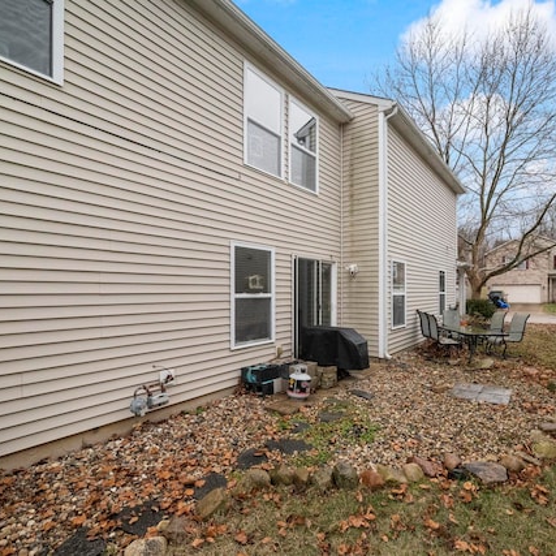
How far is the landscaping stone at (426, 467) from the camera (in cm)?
338.7
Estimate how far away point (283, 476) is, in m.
3.131
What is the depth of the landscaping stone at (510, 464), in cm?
342.3
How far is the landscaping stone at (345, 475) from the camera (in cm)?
310.2
